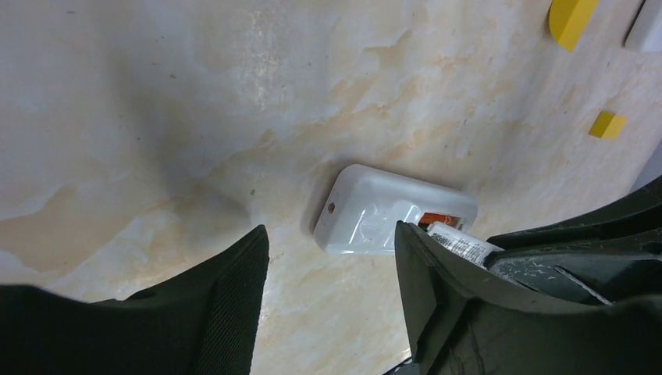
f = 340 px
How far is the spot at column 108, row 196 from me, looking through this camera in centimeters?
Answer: 11.5cm.
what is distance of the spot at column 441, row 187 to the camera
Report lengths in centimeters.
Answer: 21.0cm.
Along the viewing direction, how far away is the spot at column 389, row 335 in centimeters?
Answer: 30.4cm.
